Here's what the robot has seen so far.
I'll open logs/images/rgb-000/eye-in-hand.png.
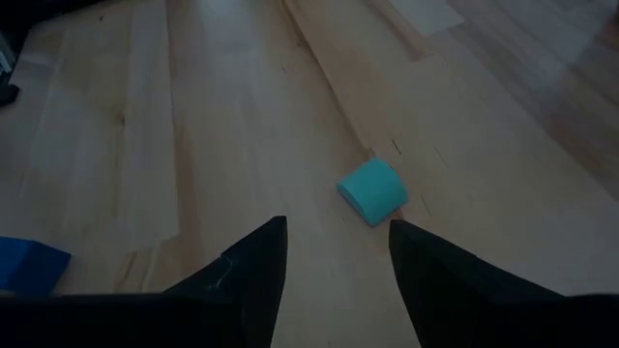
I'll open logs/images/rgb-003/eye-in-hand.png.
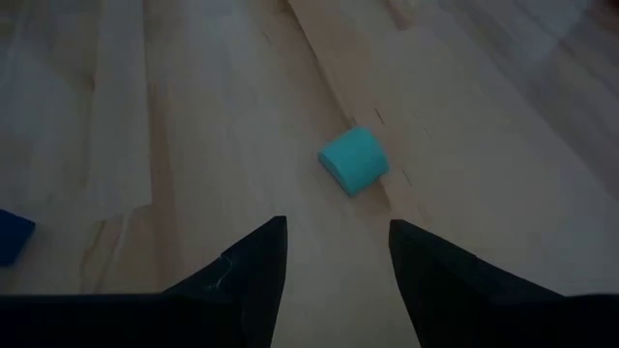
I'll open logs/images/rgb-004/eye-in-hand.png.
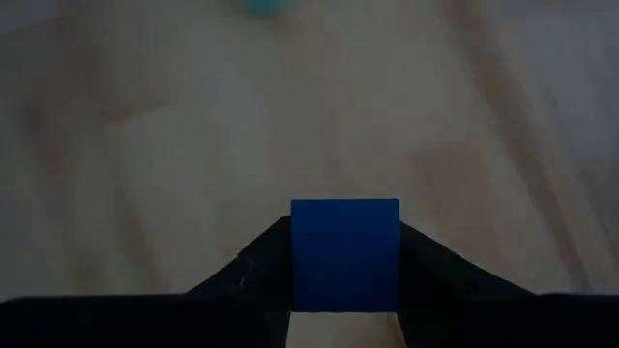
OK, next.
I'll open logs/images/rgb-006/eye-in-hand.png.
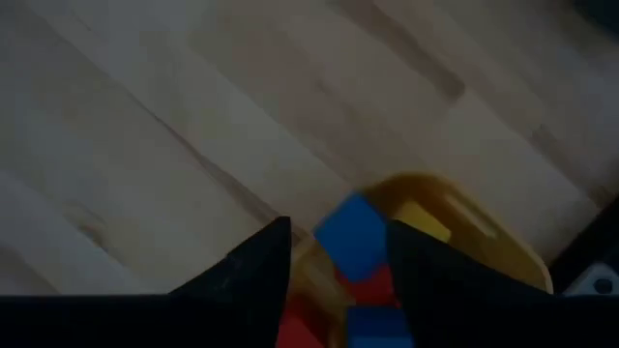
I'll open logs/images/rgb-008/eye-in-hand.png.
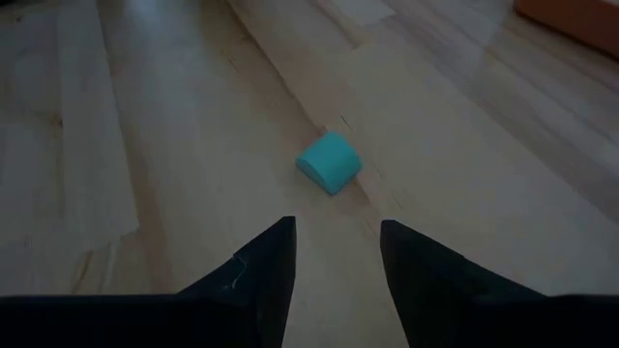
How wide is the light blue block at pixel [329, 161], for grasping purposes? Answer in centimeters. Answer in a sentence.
That'd be about 3.3 cm.

